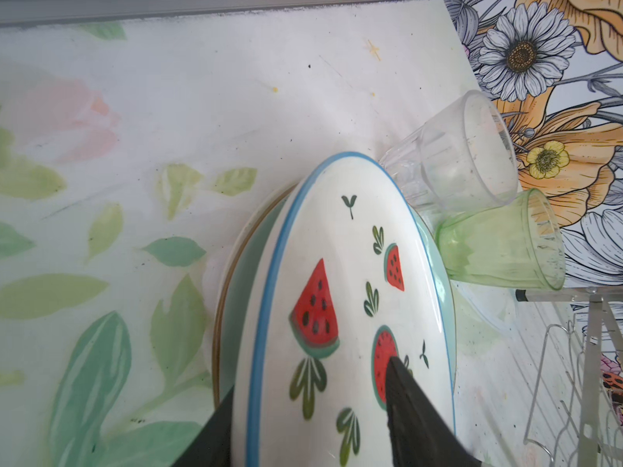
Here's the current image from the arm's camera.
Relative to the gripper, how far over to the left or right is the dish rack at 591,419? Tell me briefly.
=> 23.6cm right, roughly.
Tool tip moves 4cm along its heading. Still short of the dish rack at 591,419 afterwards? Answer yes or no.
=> yes
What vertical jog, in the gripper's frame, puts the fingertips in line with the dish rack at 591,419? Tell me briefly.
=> Estimate: 16.0cm down.
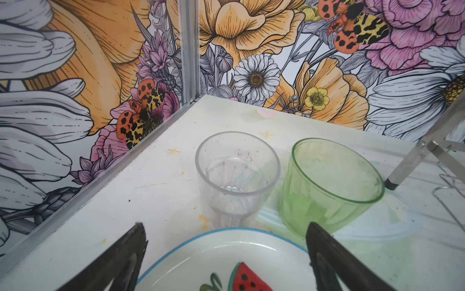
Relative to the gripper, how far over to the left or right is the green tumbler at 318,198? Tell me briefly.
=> 8.3cm right, roughly.
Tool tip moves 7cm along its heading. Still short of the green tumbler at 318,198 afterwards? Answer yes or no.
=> no
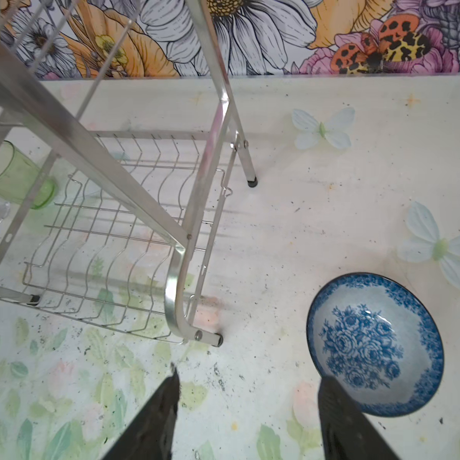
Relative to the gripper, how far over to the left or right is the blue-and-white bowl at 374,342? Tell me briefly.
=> 13.6cm right, roughly.
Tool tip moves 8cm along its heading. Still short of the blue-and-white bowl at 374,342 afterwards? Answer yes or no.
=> yes
